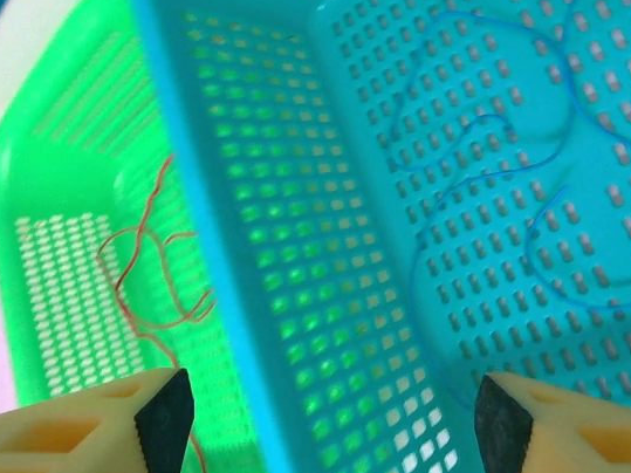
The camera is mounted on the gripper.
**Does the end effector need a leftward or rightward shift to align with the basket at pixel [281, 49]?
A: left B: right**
A

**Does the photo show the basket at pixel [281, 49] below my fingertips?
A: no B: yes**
A

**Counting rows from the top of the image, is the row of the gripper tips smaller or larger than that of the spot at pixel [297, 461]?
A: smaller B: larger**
A

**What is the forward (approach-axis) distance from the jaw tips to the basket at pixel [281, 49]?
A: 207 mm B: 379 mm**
A

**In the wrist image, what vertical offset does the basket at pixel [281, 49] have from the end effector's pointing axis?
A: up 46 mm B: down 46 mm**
A

